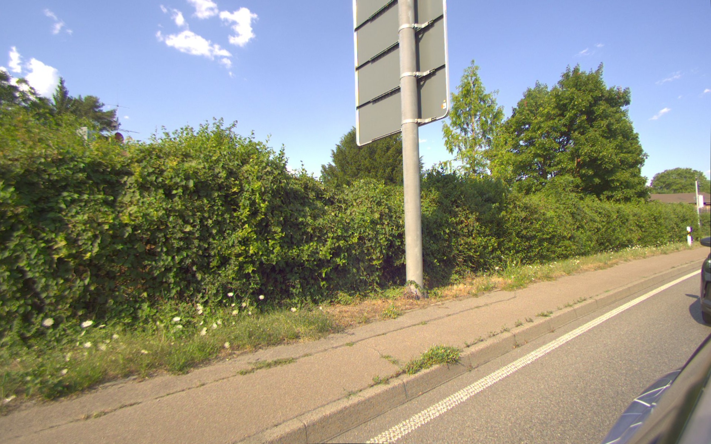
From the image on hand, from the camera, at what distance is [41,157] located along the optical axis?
3.94m

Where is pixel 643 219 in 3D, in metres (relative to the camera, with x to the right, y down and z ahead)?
(14.17, 0.10, 17.80)

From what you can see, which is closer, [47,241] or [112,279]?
[47,241]

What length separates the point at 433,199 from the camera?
807 centimetres

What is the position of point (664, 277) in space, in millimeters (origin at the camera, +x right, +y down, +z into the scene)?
(7909, 1443, 9263)

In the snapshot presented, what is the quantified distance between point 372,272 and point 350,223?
954 millimetres

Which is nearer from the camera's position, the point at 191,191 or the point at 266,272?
the point at 191,191

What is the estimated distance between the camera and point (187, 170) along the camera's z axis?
4.81 metres

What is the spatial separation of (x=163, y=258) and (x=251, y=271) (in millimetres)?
1064

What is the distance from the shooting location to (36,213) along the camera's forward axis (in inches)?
148

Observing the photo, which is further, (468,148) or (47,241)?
(468,148)

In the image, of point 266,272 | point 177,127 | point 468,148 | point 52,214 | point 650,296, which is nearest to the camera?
point 52,214

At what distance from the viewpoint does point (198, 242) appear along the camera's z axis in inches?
183

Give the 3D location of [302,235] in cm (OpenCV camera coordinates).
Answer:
(-74, 26, 560)

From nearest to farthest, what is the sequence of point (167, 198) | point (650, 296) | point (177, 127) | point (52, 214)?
1. point (52, 214)
2. point (167, 198)
3. point (177, 127)
4. point (650, 296)

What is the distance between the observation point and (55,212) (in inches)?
154

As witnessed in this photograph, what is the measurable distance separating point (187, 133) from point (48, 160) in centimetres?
196

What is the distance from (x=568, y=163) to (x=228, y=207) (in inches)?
856

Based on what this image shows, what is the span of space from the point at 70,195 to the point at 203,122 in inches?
113

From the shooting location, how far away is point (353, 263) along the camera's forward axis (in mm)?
6278

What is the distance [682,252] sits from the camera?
15.1 meters

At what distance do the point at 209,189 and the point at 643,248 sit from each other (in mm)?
18521

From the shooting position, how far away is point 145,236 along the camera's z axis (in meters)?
4.33
